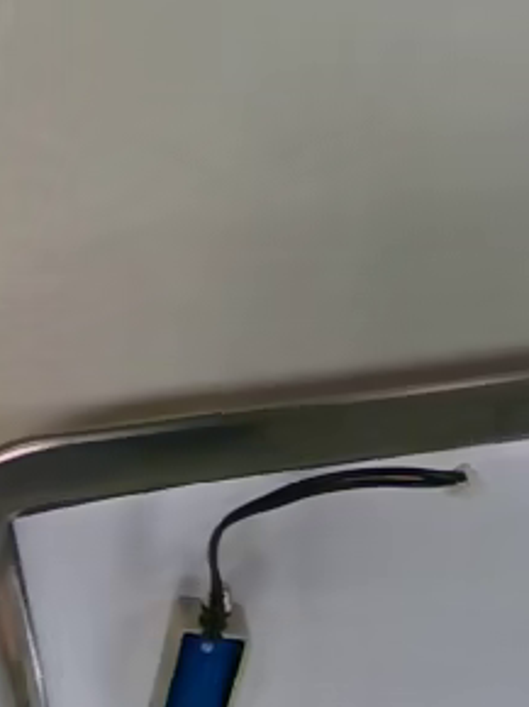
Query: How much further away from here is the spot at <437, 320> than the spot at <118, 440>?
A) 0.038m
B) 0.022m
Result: A) 0.038m
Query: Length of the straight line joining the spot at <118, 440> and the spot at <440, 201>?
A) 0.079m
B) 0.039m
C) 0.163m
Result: A) 0.079m
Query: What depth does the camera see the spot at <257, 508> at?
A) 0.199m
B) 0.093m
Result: A) 0.199m
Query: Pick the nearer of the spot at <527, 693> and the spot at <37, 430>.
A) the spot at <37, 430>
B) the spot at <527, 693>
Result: A) the spot at <37, 430>
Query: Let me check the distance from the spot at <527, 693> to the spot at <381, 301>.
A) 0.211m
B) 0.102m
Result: B) 0.102m
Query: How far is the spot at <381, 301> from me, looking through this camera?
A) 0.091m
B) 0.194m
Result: B) 0.194m
